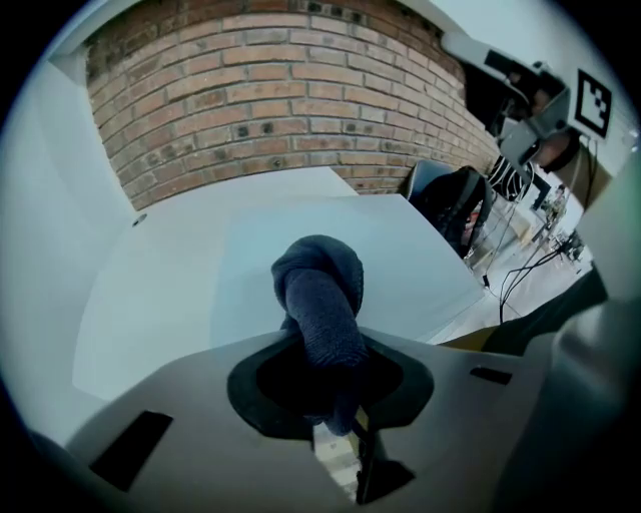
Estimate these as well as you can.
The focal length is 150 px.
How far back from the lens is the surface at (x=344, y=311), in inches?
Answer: 3.2 in
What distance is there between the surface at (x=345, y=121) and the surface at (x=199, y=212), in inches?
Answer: 21.6 in
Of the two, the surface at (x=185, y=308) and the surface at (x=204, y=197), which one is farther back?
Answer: The surface at (x=204, y=197)
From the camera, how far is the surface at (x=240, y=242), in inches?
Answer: 10.7 in
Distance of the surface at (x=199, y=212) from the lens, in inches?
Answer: 13.1 in
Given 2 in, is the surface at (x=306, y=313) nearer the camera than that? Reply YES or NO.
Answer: NO
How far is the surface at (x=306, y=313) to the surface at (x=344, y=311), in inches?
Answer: 0.8 in
